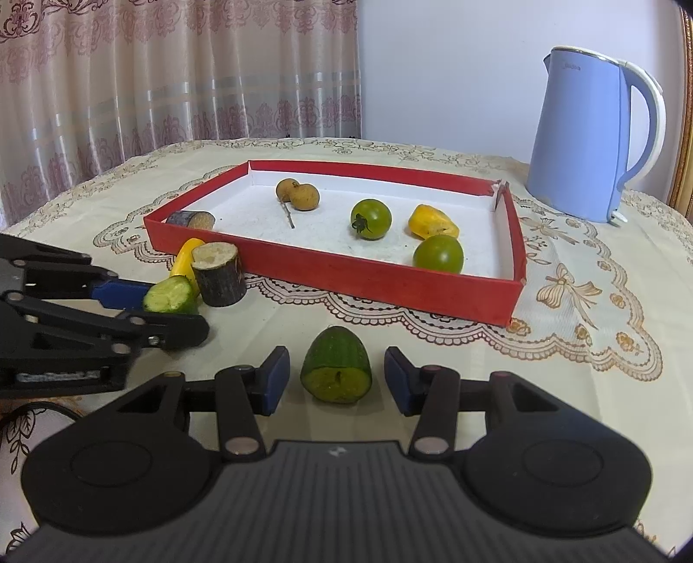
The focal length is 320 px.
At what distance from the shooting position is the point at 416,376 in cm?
9.4

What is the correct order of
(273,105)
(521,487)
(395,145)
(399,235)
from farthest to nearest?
(273,105)
(395,145)
(399,235)
(521,487)

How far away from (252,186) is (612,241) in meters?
0.464

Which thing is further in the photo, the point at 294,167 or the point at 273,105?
the point at 273,105

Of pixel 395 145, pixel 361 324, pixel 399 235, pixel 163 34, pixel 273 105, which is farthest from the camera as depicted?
pixel 273 105

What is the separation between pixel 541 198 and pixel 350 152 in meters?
0.327

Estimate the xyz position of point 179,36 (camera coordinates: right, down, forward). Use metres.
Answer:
(-0.486, -0.734, 0.702)

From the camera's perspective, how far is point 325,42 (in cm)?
106.2

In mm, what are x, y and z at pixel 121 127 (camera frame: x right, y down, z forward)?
(-639, -437, 724)

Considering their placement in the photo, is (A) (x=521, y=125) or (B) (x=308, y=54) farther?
(B) (x=308, y=54)

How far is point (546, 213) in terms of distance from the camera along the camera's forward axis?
13.21 inches

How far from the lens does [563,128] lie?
31.2 centimetres

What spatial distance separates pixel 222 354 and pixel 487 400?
0.480 feet

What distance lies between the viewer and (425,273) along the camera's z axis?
0.179 m

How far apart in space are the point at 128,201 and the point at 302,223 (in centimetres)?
31.3

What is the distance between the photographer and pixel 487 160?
53.1 centimetres

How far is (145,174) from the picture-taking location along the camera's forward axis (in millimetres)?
533

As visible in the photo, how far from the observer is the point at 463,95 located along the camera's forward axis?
985 mm

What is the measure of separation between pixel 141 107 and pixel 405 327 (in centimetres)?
105.8

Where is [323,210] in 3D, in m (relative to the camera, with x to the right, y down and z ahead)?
(-0.015, -0.066, 0.327)

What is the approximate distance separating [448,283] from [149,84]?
3.515 ft

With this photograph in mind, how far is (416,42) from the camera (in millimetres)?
974

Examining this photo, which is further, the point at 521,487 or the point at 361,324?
the point at 361,324
